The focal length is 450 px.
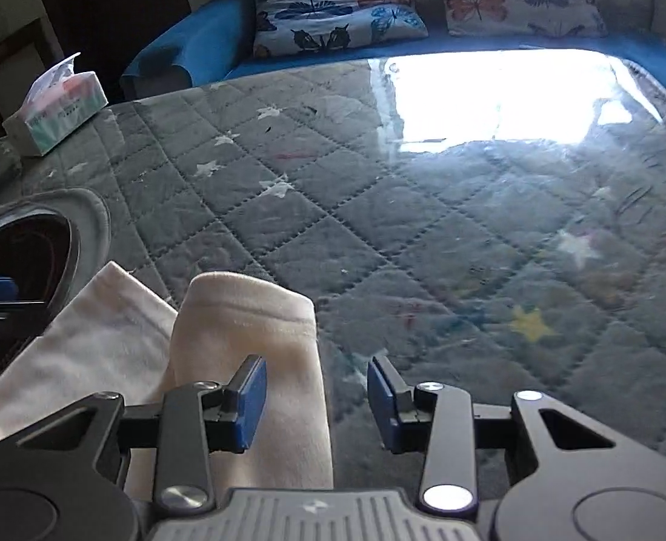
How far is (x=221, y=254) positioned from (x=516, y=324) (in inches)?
6.82

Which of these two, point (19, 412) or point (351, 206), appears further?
point (351, 206)

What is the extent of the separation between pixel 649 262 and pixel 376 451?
0.578 ft

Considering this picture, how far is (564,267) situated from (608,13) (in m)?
1.76

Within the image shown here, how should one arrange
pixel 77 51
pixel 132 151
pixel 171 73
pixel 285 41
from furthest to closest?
pixel 77 51, pixel 285 41, pixel 171 73, pixel 132 151

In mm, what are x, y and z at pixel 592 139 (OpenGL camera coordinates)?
(194, 95, -283)

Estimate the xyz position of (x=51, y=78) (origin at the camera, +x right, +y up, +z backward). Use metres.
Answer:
(-0.352, 0.240, -0.444)

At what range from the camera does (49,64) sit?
6.852ft

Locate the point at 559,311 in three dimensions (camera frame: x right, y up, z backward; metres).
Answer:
(0.108, -0.020, -0.195)

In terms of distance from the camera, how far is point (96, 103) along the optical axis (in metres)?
0.51

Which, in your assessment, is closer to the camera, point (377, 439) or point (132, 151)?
point (377, 439)

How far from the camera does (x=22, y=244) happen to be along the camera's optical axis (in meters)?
0.34

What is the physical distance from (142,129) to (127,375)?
329 millimetres

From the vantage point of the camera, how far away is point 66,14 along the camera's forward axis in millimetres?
1973

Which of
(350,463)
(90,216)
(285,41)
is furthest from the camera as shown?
(285,41)

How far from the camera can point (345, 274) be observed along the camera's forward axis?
23.8 cm

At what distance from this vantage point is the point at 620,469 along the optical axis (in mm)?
56

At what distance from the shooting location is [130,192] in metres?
0.34

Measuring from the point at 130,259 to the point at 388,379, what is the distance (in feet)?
0.76

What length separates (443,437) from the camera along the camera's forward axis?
75mm

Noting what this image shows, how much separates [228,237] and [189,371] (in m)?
0.13

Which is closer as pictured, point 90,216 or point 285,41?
point 90,216

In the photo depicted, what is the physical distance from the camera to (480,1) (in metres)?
1.34
